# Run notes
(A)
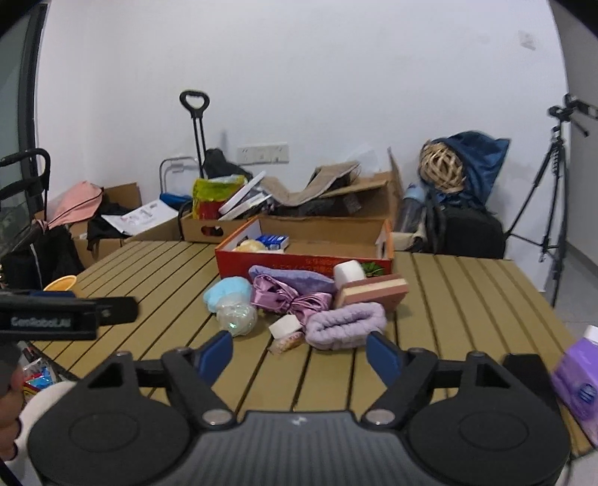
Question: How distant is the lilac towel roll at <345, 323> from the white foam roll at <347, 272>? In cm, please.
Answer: ~9.1 centimetres.

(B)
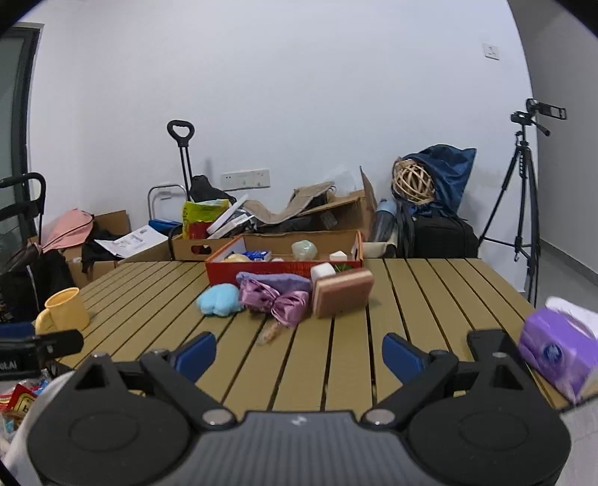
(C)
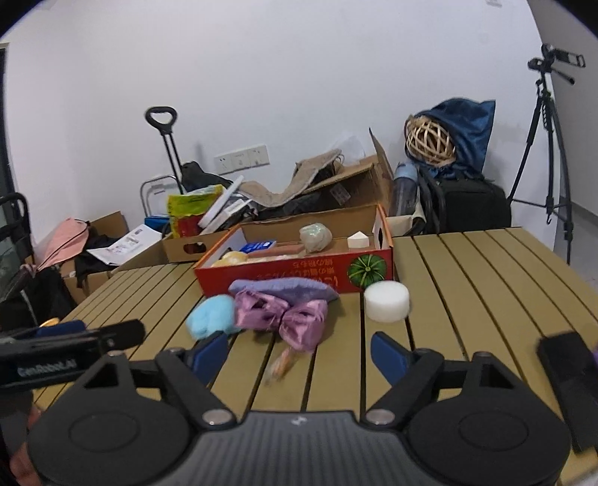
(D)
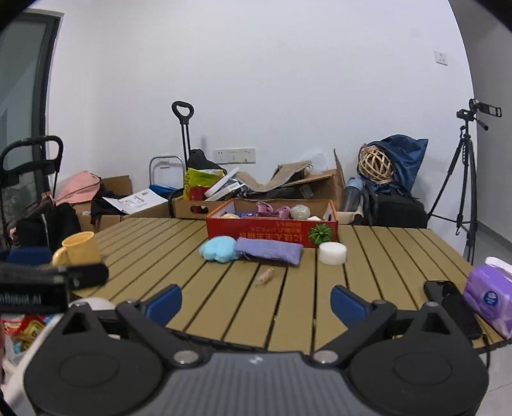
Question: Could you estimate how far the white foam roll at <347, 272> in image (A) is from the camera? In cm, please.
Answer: ~40.2 centimetres.

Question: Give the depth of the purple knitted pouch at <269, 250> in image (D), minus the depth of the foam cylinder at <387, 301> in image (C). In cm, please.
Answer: 15.5 centimetres.

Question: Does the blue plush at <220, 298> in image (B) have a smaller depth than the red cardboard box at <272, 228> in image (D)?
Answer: Yes.

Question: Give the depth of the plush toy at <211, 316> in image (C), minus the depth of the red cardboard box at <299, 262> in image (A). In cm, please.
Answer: -9.7 centimetres.

